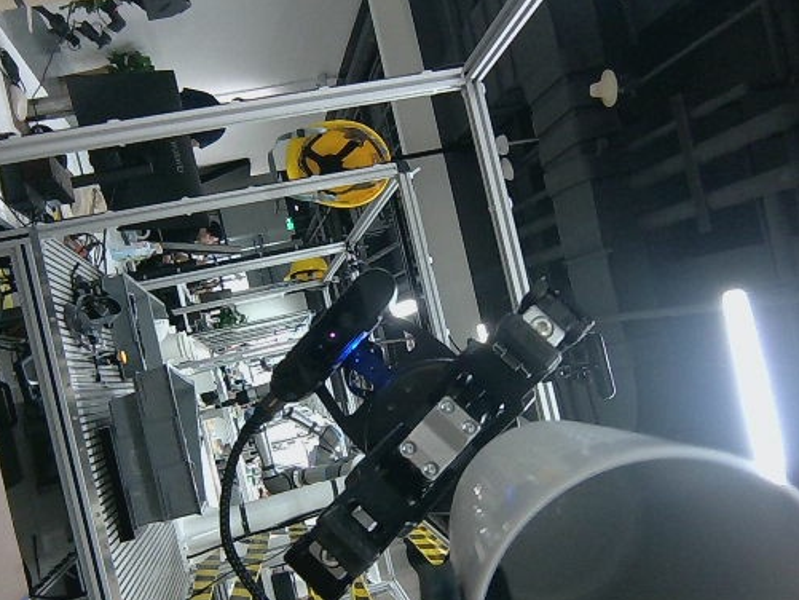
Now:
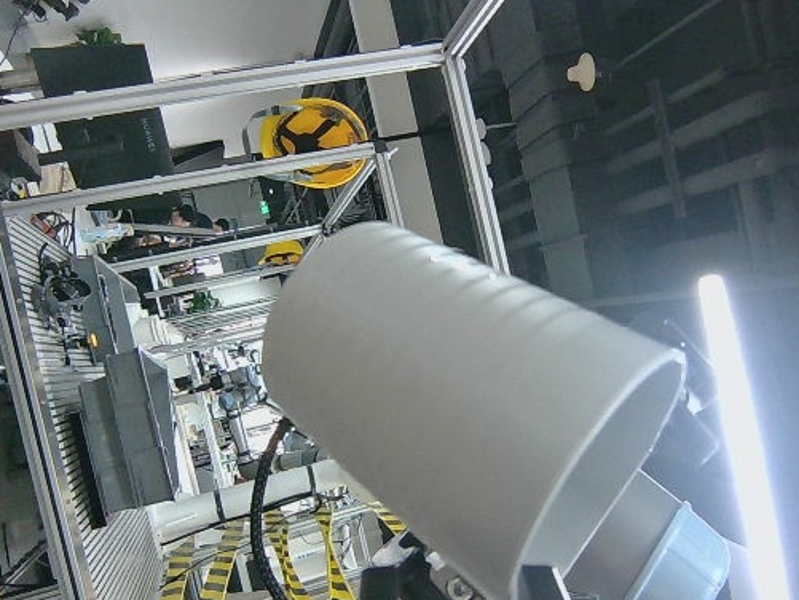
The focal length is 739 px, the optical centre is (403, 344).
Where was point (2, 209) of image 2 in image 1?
[37, 231]
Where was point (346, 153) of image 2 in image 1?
[369, 174]
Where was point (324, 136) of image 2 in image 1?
[348, 157]
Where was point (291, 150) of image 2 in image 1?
[315, 171]
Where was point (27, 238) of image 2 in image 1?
[61, 259]
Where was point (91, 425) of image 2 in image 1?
[121, 440]
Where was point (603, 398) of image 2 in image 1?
moved
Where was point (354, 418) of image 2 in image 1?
moved
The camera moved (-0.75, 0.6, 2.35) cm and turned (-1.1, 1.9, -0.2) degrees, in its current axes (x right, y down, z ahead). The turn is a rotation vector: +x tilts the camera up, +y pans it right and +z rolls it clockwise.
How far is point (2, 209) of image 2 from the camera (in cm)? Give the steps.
In image 1: (37, 231)
Lens distortion: small
With the camera's turn undone = (37, 231) rotated by (1.1, -1.9, 0.2) degrees = (5, 213)
Parallax in y = 213 − 209 = 4 px, too small to triangulate
Estimated depth ≈ 167.3 cm
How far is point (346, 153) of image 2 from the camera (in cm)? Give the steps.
In image 1: (369, 174)
Lens distortion: small
With the camera's turn undone = (369, 174) rotated by (1.1, -1.9, 0.2) degrees = (345, 158)
Parallax in y = 158 − 153 = 5 px, too small to triangulate
Estimated depth ≈ 182.6 cm
